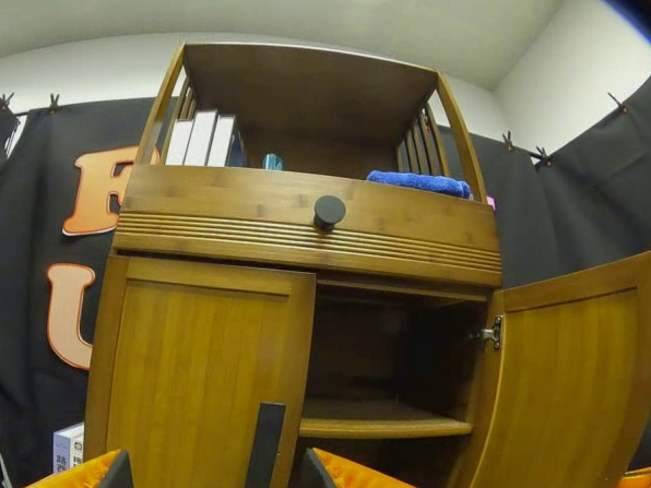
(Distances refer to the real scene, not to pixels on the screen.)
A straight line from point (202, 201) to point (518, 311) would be 45.5 centimeters long.
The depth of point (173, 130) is 59.6 centimeters.
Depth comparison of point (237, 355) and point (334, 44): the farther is point (334, 44).
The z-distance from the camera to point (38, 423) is 63.9 centimeters.
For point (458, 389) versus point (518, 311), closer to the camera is point (518, 311).
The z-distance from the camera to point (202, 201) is 44.5 centimeters.
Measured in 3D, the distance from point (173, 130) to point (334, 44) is 193.7 centimeters.
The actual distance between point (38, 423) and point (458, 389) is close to 111.3 centimeters.
